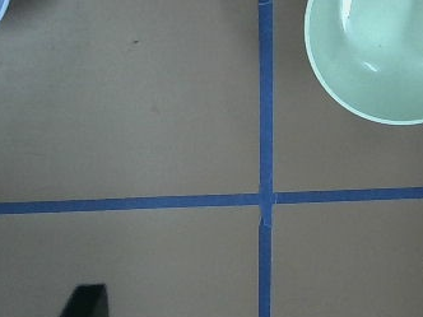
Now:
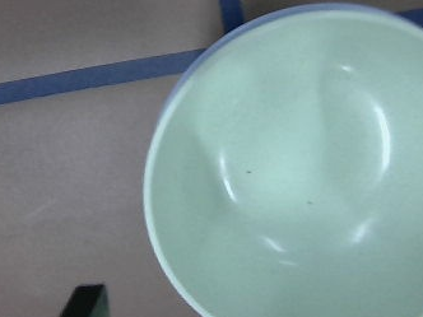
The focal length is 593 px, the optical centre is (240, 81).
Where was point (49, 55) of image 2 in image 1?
out of view
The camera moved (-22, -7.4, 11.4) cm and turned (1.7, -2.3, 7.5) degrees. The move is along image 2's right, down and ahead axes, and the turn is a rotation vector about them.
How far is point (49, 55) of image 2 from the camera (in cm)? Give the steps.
In image 1: out of view, so can't triangulate
Estimated depth ≈ 28.1 cm
